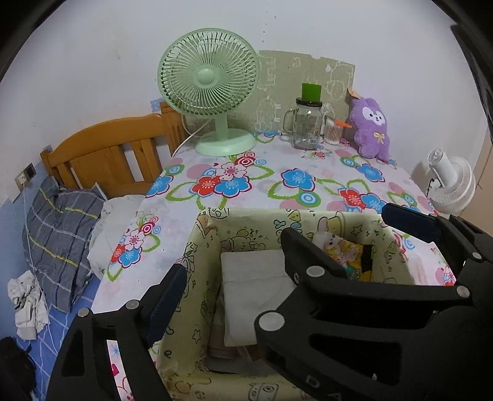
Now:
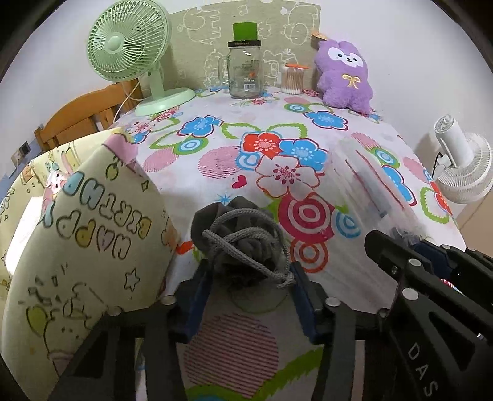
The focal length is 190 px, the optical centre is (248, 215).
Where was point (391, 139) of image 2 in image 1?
[408, 183]
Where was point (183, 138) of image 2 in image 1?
[295, 190]
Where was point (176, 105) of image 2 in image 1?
[246, 149]
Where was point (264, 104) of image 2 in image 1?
[326, 158]
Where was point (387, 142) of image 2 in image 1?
[407, 187]
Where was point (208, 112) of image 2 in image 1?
[291, 164]
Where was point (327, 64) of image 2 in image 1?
[362, 123]
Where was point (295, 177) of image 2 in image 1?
hidden
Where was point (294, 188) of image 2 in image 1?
hidden
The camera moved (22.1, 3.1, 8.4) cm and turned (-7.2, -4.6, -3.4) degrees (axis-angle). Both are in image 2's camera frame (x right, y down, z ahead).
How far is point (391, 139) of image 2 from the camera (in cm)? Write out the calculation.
Same point in image 1: (408, 183)
Lens distortion: too large to triangulate
Estimated depth ≈ 25.9 cm
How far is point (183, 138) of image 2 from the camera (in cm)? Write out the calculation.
Same point in image 1: (295, 190)
Lens distortion: too large to triangulate
Estimated depth ≈ 25.7 cm
